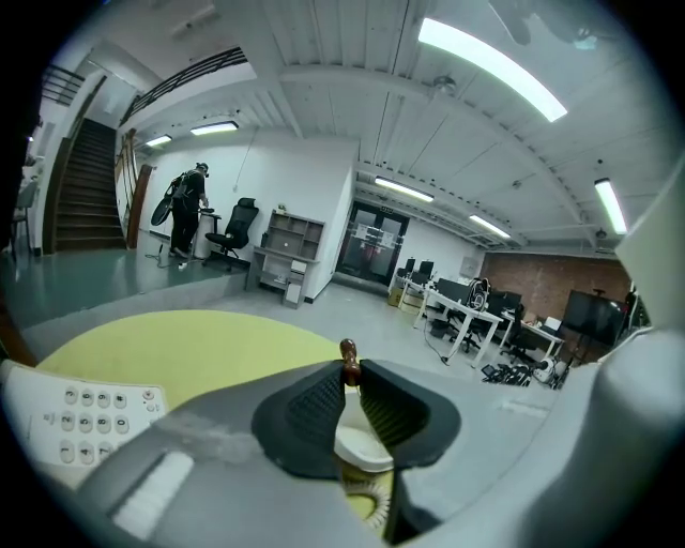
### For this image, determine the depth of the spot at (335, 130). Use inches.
80.0in from the camera.

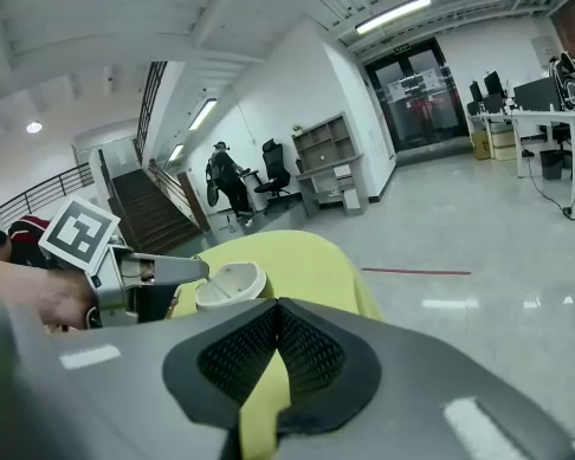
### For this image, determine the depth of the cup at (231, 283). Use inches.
9.7in from the camera.

